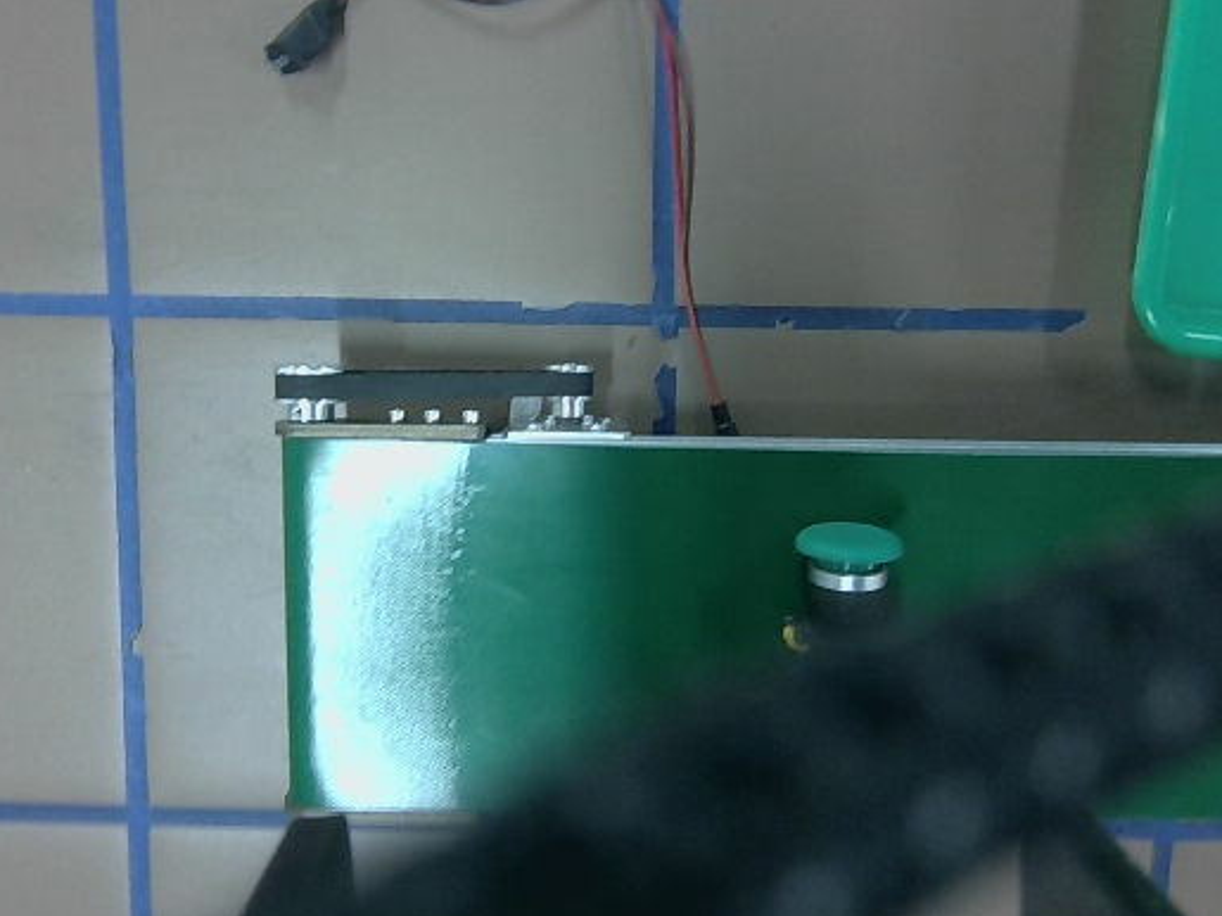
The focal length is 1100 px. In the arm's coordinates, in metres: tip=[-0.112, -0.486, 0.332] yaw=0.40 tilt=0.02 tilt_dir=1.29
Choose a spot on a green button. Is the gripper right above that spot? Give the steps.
Green button: at (838, 546)
Spot straight below the gripper: (675, 833)
Offset right in the image ≈ 0.080 m
Offset up in the image ≈ -0.009 m, after correcting for the viewing angle (in raw pixels, the point is above the landing spot)
Image right, in the arm's axes = (cos(yaw), sin(yaw)) = (cos(0.40), sin(0.40)) = (0.921, 0.389)
Image up, in the arm's axes = (-sin(yaw), cos(yaw)) = (-0.389, 0.921)
Move = offset right × image right + offset up × image up = 0.080 × (0.921, 0.389) + (-0.009) × (-0.389, 0.921) = (0.077, 0.023) m
Target = tip + move = (-0.112, -0.486) + (0.077, 0.023) = (-0.035, -0.463) m
Length of the move = √(0.077² + 0.023²) = 0.080 m
Lined up (within 0.02 m)? 0.080 ≥ 0.02, so no
